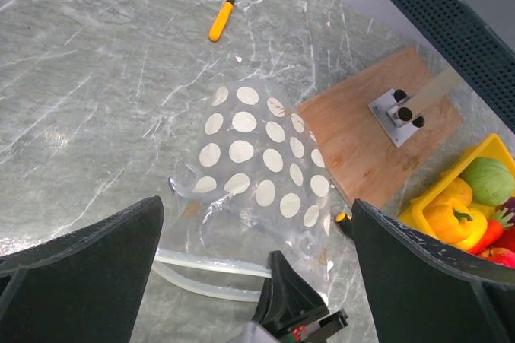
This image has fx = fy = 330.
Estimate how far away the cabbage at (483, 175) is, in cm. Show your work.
Actual size ≈ 10.0 cm
Edges: (473, 160), (503, 203)
Size in pixels = √((503 - 473)² + (203 - 160)²) = 52 px
Distance from the camera = focal length · actual size / size in pixels = 330 · 10.0 / 52 = 63.5 cm
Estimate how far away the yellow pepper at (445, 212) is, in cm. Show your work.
Actual size ≈ 7.8 cm
Edges: (436, 197), (462, 240)
Size in pixels = √((462 - 436)² + (240 - 197)²) = 50 px
Distance from the camera = focal length · actual size / size in pixels = 330 · 7.8 / 50 = 51.5 cm
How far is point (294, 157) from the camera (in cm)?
41.6
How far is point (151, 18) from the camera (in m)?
0.488
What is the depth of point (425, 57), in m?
0.813
